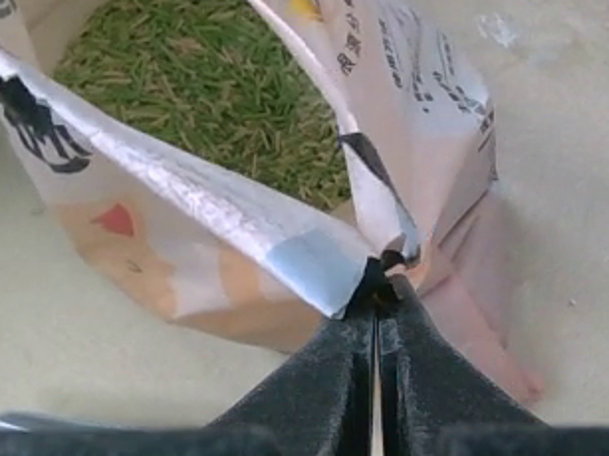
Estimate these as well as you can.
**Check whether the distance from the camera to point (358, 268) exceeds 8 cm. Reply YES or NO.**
YES

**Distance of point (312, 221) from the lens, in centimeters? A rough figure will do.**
14 cm

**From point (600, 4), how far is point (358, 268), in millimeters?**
257 mm

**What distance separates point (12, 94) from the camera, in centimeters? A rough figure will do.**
17 cm

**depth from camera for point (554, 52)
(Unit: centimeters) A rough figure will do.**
33 cm

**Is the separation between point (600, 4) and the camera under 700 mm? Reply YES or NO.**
YES

